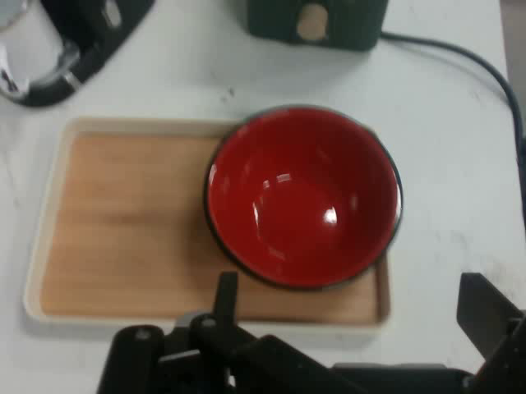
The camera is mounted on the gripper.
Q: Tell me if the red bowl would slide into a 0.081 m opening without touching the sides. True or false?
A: False
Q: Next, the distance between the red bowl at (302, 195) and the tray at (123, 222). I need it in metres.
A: About 0.160 m
